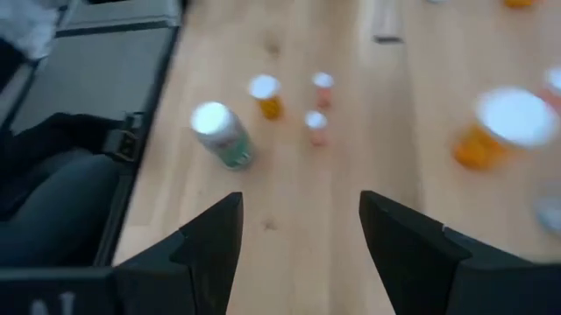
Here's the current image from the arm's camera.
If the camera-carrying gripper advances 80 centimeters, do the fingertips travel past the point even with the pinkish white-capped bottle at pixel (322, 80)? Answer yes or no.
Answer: yes
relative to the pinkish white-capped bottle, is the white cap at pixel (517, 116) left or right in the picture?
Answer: right
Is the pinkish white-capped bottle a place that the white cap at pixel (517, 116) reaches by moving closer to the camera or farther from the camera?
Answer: farther
